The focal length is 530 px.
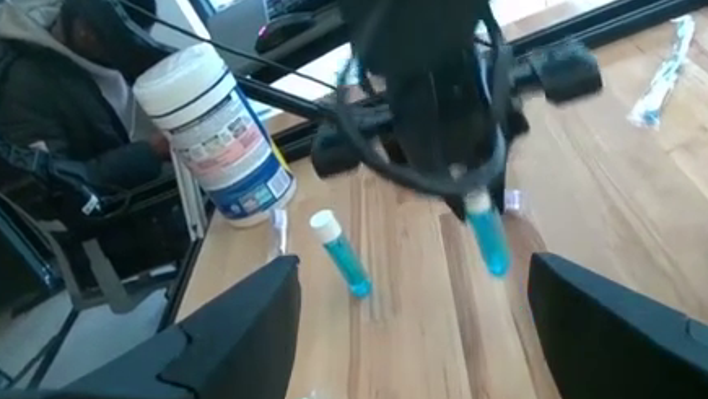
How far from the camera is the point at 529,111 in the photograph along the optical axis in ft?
2.028

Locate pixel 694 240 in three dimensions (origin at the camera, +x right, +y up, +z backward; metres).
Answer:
(0.261, -0.031, -0.394)

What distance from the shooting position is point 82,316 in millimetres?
2323

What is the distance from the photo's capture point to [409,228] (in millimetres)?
550

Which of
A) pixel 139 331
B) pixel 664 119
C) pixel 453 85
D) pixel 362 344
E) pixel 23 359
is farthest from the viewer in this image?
pixel 23 359

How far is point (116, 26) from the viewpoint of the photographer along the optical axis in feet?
2.133

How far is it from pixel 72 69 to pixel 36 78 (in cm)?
7.9

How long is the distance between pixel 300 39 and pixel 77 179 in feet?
1.509

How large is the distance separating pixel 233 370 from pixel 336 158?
269 millimetres

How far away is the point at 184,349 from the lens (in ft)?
0.223

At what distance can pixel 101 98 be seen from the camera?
1306 mm

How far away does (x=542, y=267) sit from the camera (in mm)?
99

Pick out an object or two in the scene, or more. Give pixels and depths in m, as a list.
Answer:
- person [56, 69]: 1.234 m

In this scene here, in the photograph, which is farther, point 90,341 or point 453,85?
point 90,341

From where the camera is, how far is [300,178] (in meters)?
0.727

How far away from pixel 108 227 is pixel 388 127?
684 mm

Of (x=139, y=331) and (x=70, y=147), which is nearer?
(x=70, y=147)

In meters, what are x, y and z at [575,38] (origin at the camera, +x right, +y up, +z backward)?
(0.289, 0.210, -0.670)
